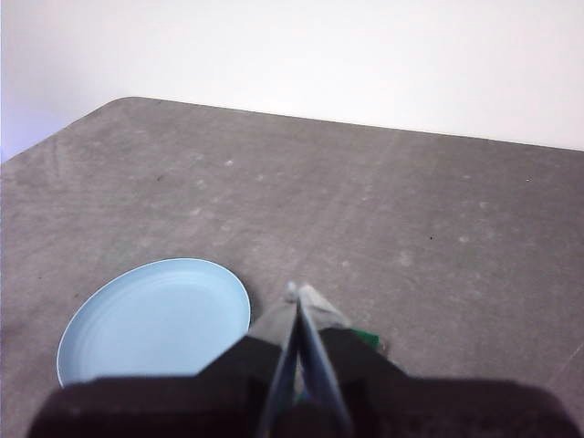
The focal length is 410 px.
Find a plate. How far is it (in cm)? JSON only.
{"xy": [152, 319], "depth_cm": 47.2}
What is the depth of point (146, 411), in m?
0.052
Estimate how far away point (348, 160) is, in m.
0.721
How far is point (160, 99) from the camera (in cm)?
100.3
